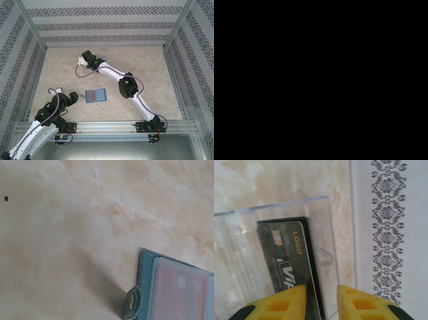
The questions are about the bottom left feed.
Question: Could you estimate how far the spot at pixel (83,202) is from the camera, in millimeters?
Answer: The spot at pixel (83,202) is at a depth of 246 millimeters.

Question: Tell me the distance from the viewpoint to the spot at pixel (161,314). Use millimeters.
Answer: The depth of the spot at pixel (161,314) is 245 millimeters.

Question: Is the spot at pixel (54,169) out past 110 millimeters from the camera? Yes or no?
Answer: Yes

Question: What's the z-distance of the spot at pixel (187,318) from the camera, in millimeters?
Answer: The distance between the lens and the spot at pixel (187,318) is 256 millimeters.

Question: Depth reading at the spot at pixel (85,228), in millimeters?
Answer: The range from the camera to the spot at pixel (85,228) is 240 millimeters.

Question: Is the camera more than 530 millimeters away from the spot at pixel (104,165)? Yes or no?
Answer: No

Question: Judging from the image, how far is the spot at pixel (103,175) from the spot at pixel (85,228), in millimeters?
Answer: As the crow flies, the spot at pixel (103,175) to the spot at pixel (85,228) is 55 millimeters.

Question: The spot at pixel (103,175) — depth, in millimeters?
Answer: The estimated depth of the spot at pixel (103,175) from the camera is 264 millimeters.

